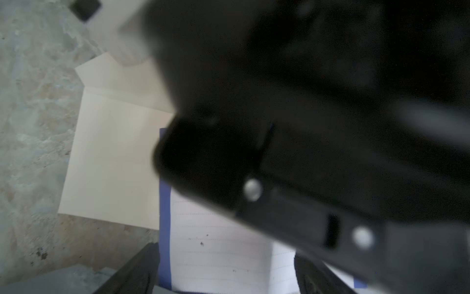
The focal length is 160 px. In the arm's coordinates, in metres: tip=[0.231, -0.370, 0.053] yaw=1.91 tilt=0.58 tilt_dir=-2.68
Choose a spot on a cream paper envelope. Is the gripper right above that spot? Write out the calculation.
Cream paper envelope: pixel (112, 157)
Where the gripper would land: (229, 227)
Error right in the picture: about -0.108 m
Error up in the picture: about 0.057 m
Picture right, in the arm's axes = (cos(yaw), sin(yaw)) = (cos(1.91), sin(1.91)) = (-0.333, 0.943)
Picture up, in the arm's axes = (-sin(yaw), cos(yaw)) = (-0.943, -0.333)
Move = error right * picture right + error up * picture up = -0.108 * (-0.333, 0.943) + 0.057 * (-0.943, -0.333) = (-0.018, -0.121) m
New position = tip + move = (0.231, -0.370) + (-0.018, -0.121) = (0.213, -0.491) m
Distance to move = sqrt((-0.018)^2 + (-0.121)^2) = 0.122 m
Lined up (within 0.02 m)? 0.122 >= 0.02, so no
